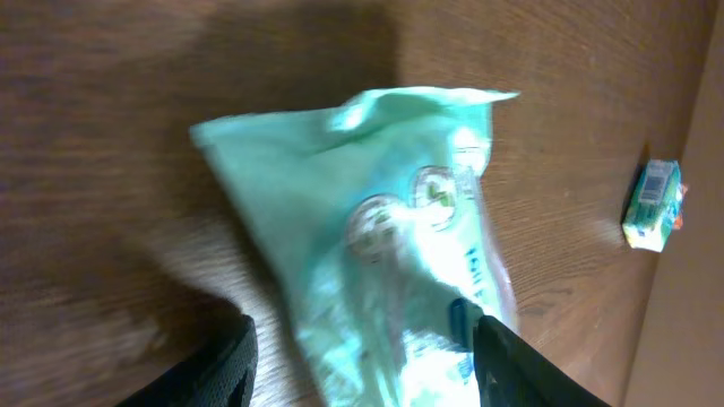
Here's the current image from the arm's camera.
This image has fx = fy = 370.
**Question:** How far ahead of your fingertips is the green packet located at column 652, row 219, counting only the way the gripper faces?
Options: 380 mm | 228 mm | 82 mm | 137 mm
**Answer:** 228 mm

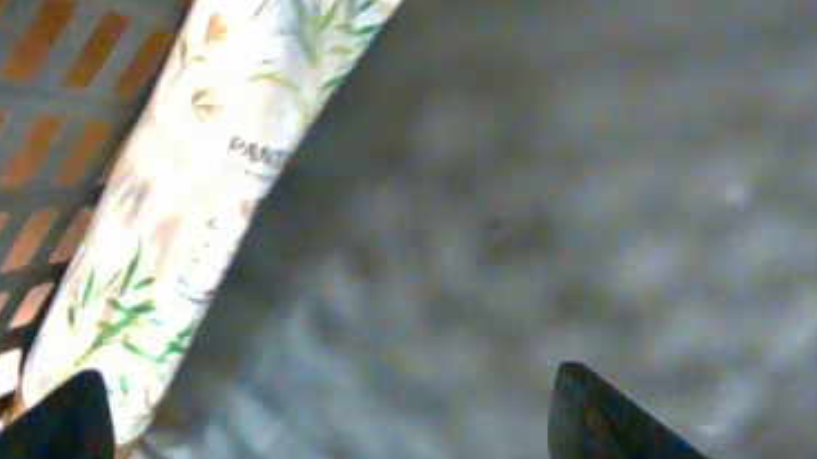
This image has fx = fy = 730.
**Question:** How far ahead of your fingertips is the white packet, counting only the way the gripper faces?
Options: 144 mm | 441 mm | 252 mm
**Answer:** 144 mm

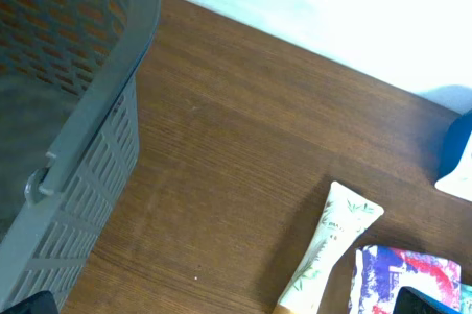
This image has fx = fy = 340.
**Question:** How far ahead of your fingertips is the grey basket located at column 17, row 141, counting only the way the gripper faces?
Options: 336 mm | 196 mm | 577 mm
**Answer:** 336 mm

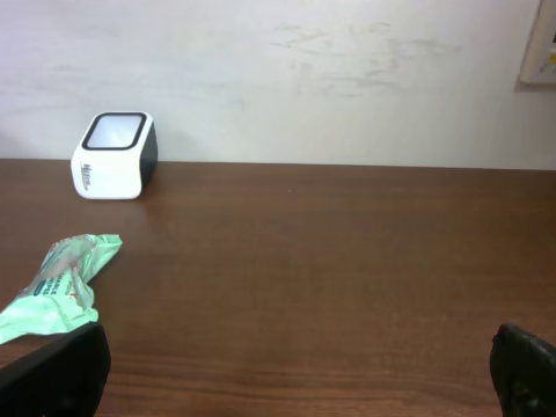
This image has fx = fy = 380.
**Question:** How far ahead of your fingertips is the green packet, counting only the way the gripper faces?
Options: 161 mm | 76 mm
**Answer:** 161 mm

